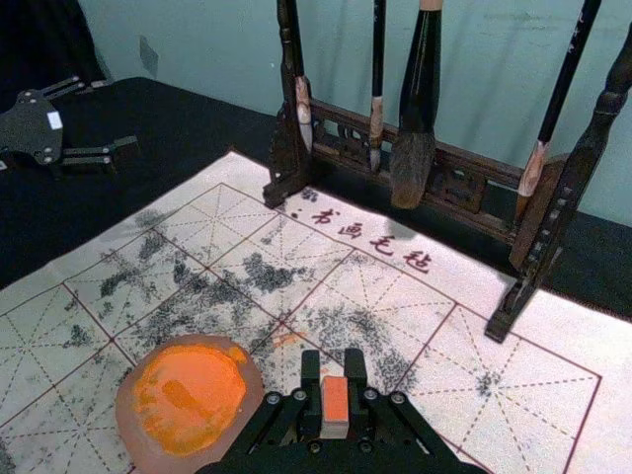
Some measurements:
the gridded mat near column 553, row 371 camera distance: 26 cm
farthest of the point at column 365, row 281 and the orange block near column 336, row 407: The point at column 365, row 281
the point at column 502, row 382 distance to camera: 26 cm
